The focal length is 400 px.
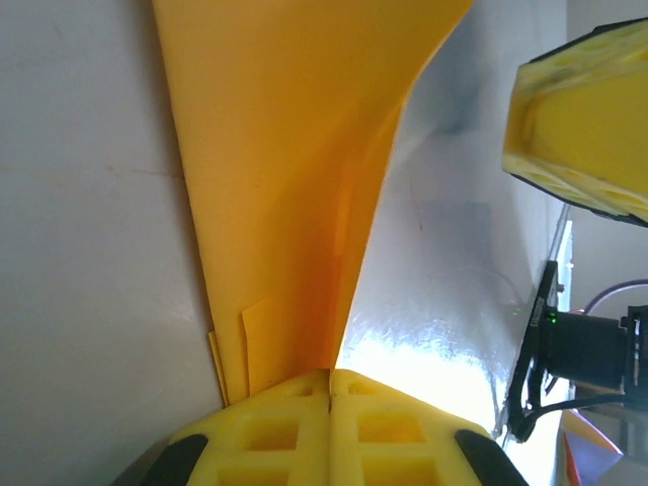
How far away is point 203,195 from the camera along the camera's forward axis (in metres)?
0.072

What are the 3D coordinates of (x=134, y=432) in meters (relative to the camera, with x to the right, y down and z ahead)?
(-0.032, 0.032, 0.065)

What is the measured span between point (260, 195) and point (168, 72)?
29 millimetres

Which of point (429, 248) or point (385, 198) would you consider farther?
point (429, 248)

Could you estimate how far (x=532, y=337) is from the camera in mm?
352

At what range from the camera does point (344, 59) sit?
0.102 m

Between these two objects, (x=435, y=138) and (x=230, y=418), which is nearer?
(x=230, y=418)

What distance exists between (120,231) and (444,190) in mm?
140

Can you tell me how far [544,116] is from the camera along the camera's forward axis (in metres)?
0.093

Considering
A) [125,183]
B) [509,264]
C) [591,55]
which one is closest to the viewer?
[125,183]

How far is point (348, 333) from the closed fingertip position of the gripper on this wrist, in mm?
25

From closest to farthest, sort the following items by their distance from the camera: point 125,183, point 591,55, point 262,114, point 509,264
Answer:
point 125,183 → point 262,114 → point 591,55 → point 509,264

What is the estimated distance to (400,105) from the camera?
0.120 meters

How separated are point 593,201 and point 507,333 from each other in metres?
0.205

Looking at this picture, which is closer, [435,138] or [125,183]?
[125,183]

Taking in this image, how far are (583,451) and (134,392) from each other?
2.697 ft

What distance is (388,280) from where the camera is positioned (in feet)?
0.443

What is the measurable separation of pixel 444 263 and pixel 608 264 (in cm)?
67.1

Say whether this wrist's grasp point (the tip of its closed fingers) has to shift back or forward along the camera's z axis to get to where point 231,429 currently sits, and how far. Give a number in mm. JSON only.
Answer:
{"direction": "back", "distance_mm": 28}

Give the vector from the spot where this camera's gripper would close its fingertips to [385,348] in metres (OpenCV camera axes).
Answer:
(0.019, 0.002, 0.043)

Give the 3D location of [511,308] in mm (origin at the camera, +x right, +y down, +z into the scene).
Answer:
(142, 50, 301)

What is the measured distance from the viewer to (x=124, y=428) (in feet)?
0.210

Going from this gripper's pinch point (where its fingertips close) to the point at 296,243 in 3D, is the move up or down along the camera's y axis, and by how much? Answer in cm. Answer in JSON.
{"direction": "up", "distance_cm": 3.5}

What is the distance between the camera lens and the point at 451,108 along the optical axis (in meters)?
0.172

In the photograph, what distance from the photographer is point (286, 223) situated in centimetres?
9.0

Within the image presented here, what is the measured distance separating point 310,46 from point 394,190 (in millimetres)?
57

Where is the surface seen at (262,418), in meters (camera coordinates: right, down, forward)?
(-0.011, 0.031, 0.071)
